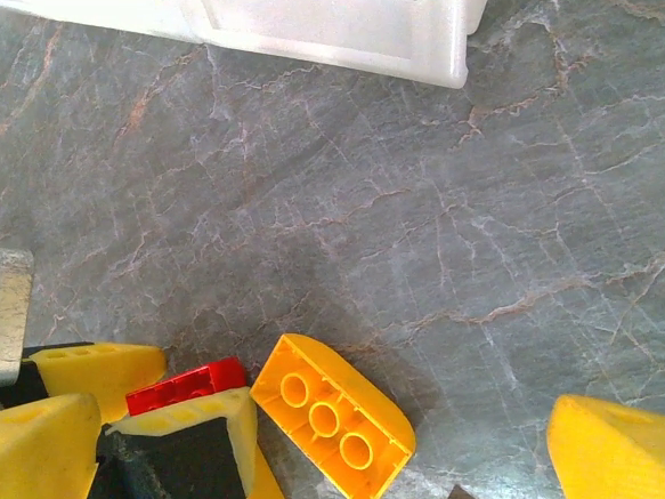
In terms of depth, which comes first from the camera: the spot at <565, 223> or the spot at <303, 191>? The spot at <565, 223> is nearer.
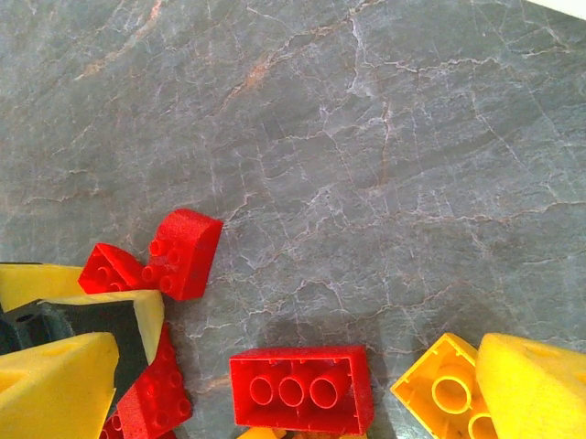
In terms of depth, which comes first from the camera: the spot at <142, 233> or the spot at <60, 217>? The spot at <142, 233> is nearer.
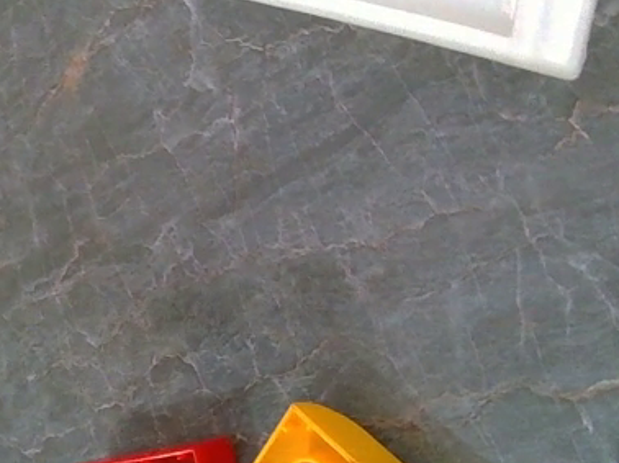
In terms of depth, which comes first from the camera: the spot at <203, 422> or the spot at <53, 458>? The spot at <203, 422> is nearer.
